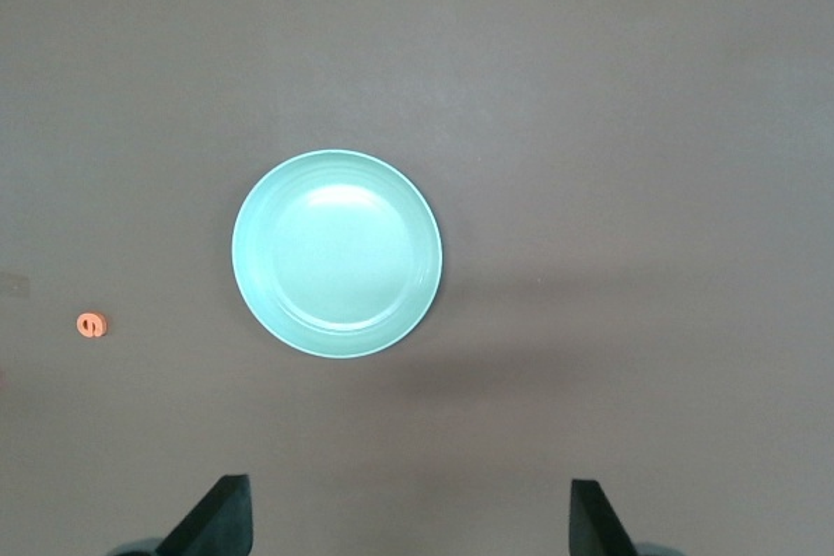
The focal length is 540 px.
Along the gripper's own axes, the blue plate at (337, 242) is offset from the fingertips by 9.6 centimetres to the left, 6.6 centimetres up and 37.6 centimetres forward.
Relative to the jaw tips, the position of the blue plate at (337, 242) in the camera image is higher.
